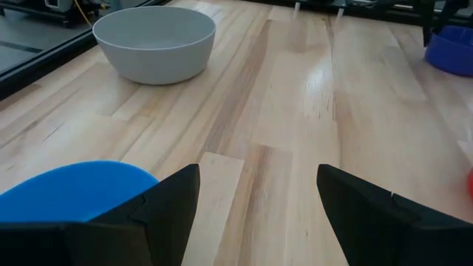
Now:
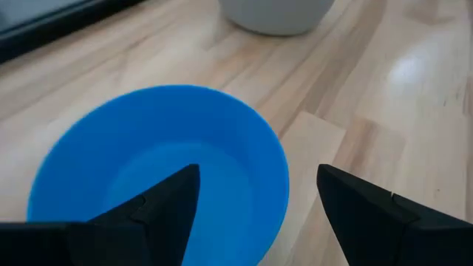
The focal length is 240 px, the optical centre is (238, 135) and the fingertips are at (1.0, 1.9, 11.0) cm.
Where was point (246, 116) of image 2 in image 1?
[146, 180]
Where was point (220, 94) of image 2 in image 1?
[120, 165]
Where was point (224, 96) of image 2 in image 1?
[124, 166]
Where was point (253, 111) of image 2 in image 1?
[150, 175]
